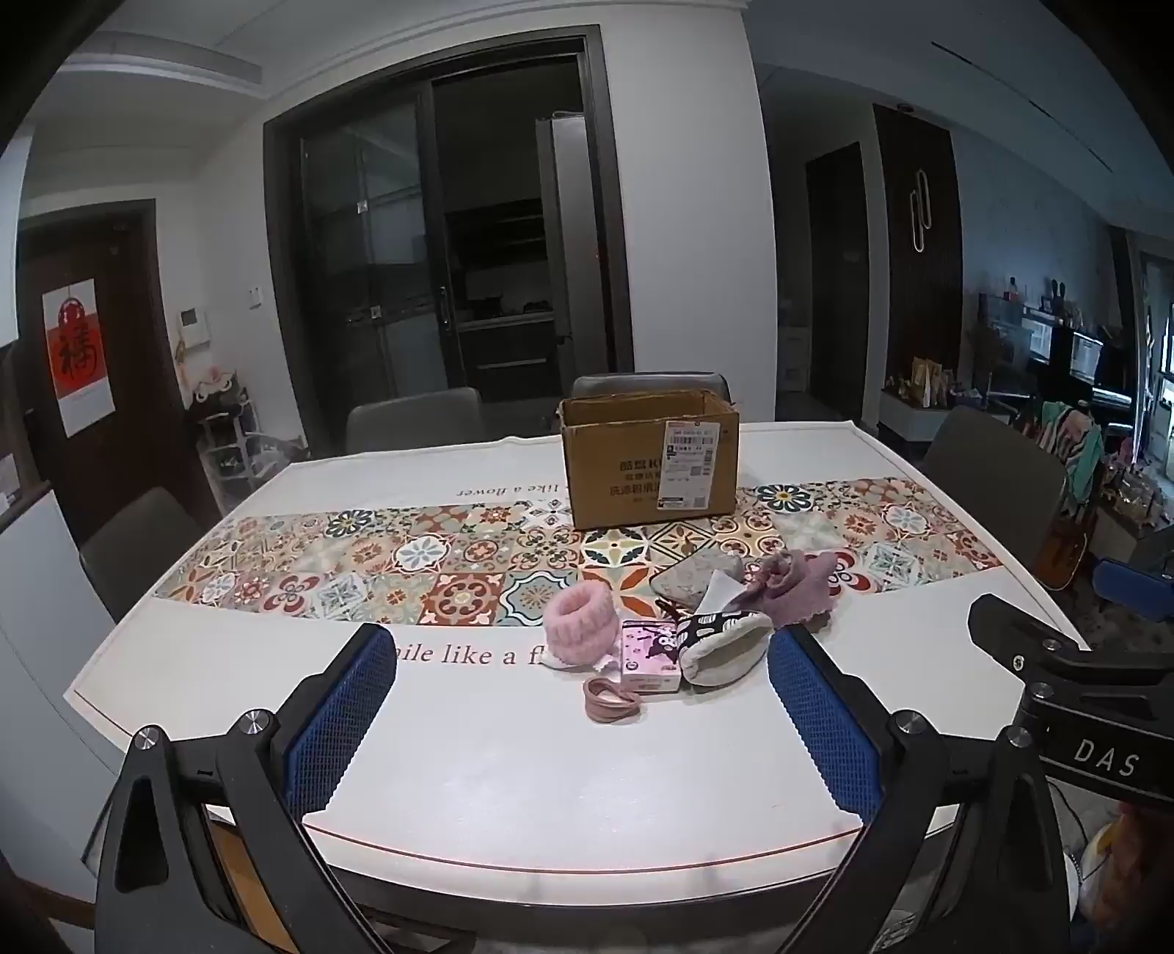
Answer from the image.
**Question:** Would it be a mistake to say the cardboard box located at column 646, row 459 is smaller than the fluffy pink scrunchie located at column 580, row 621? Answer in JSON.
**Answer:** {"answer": "yes"}

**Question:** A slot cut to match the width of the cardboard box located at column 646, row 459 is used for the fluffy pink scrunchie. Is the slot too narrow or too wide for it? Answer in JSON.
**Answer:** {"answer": "too wide"}

